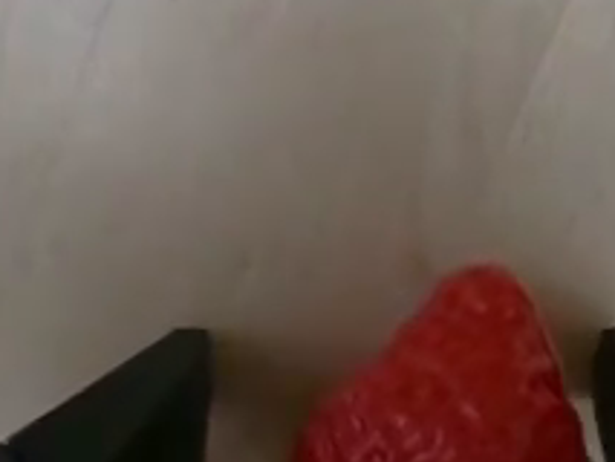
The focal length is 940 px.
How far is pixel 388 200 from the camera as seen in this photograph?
10.5 cm

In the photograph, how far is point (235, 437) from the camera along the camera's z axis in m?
0.109

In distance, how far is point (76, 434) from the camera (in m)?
0.077

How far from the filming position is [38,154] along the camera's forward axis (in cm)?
10.2

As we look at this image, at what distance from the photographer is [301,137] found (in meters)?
0.103

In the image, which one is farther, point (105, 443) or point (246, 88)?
point (246, 88)

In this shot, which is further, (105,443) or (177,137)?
(177,137)

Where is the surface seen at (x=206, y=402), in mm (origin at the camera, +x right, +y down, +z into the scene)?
(-11, 19, 104)

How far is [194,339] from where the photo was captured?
101mm

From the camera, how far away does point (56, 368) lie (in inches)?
4.21

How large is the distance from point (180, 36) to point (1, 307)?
3.7cm

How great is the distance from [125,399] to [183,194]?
0.091 ft

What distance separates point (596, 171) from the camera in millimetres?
105

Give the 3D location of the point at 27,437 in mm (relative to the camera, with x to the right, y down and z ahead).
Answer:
(-23, 17, 77)

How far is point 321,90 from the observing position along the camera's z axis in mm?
102

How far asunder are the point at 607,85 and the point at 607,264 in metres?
0.020

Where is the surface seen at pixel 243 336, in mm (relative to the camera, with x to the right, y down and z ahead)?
(-7, 12, 107)

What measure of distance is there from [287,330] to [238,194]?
17 millimetres

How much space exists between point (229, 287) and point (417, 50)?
0.034 metres
